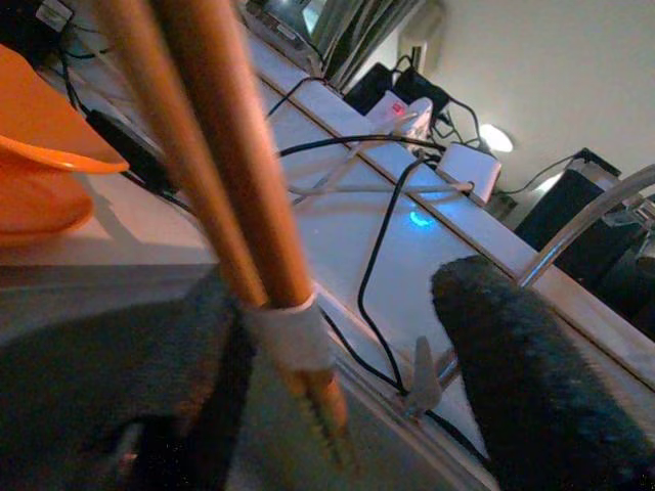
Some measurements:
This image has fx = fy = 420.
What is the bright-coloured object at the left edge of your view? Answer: It is an orange bowl-like object.
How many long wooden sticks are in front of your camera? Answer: Two sticks
Would the spot at pixel (26, 274) be more than 10 cm from the camera in this shot? Answer: Yes.
Nearer to camera: the spot at pixel (95, 166), or the spot at pixel (485, 265)? Answer: It's the spot at pixel (485, 265).
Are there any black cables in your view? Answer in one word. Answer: Yes
What's the z-distance of the chopsticks at (206, 122) from the camera? Answer: Approximately 4.9 cm.
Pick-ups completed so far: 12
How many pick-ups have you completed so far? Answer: 12 pick-ups
